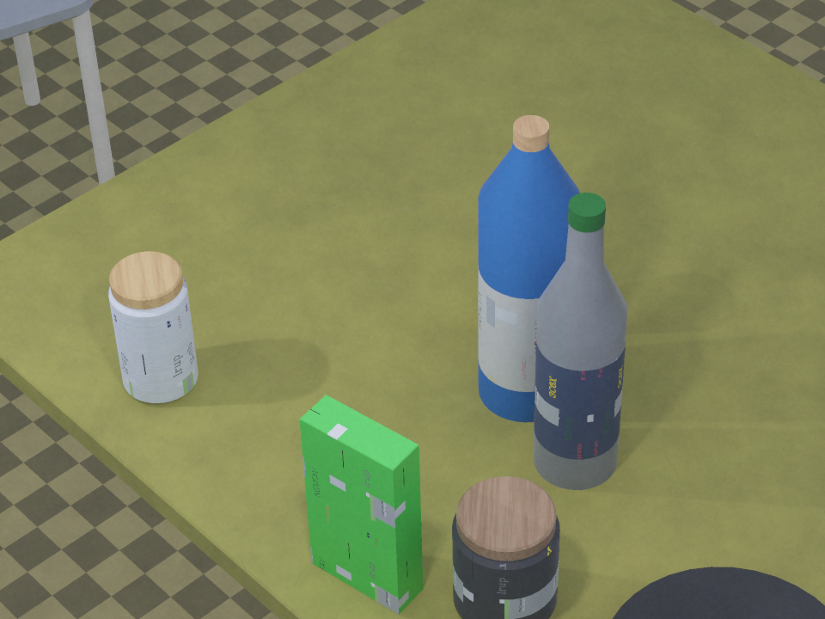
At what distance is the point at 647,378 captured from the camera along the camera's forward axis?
1.942 meters

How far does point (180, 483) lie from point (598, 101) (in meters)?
0.685

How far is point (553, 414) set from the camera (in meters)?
1.787

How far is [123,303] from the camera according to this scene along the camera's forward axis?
1.849 meters

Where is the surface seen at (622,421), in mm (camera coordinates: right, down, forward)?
(193, 103, 1902)

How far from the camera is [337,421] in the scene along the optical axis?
1659 mm

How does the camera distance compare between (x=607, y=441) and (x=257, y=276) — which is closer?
(x=607, y=441)

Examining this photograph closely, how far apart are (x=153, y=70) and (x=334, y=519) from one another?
7.334 feet

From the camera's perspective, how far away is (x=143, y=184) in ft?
7.104

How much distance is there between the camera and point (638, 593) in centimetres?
172.4

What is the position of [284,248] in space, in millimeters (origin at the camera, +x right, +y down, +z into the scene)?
(-129, -61, 2086)

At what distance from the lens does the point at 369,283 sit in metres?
2.046

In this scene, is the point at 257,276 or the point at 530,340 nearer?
the point at 530,340

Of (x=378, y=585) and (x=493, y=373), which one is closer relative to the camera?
(x=378, y=585)

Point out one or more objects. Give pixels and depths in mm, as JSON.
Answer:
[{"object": "box", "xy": [363, 503], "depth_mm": 1677}]

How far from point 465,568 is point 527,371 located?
0.242m

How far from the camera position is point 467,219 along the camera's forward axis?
2113 millimetres

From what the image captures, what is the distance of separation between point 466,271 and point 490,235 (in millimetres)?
288
